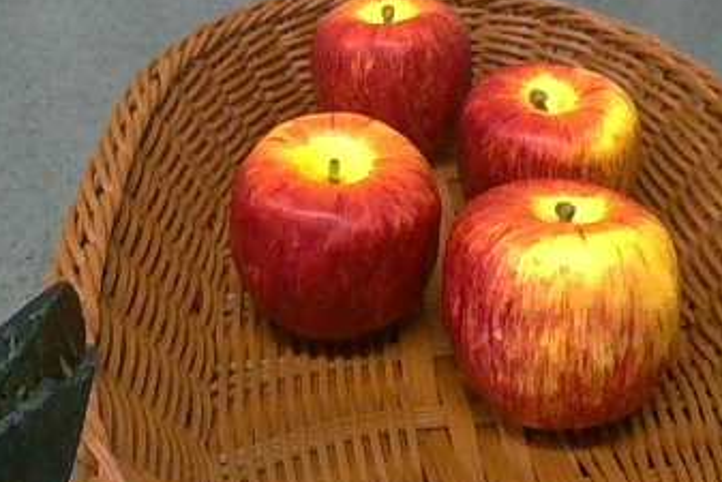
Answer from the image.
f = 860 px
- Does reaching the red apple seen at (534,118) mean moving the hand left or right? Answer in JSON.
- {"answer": "right"}
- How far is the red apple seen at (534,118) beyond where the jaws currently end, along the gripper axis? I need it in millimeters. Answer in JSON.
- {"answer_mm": 186}
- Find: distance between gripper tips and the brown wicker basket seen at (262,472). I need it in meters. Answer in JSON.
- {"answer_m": 0.164}
